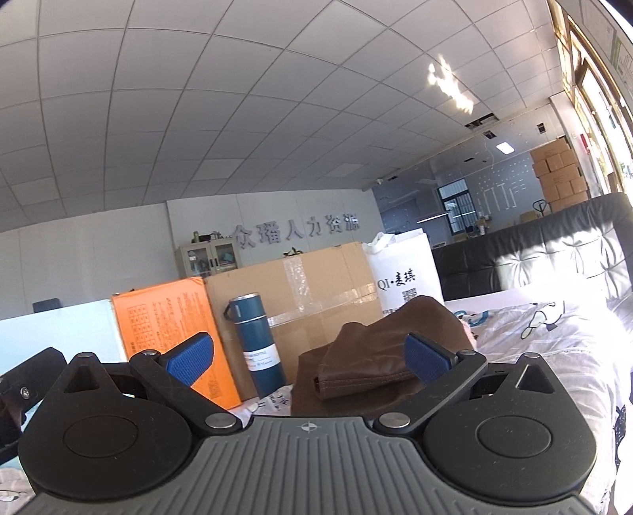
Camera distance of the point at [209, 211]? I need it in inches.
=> The point at [209, 211] sits about 171.1 inches away.
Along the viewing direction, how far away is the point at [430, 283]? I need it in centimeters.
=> The camera is 83.2 centimeters from the point at [430, 283].
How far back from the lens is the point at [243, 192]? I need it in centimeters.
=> Roughly 472.6 centimeters.
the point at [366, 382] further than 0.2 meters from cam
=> Yes.
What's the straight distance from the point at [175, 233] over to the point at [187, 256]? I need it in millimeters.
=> Around 527 millimeters.
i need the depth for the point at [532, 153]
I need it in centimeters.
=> That's 281.4 centimeters.
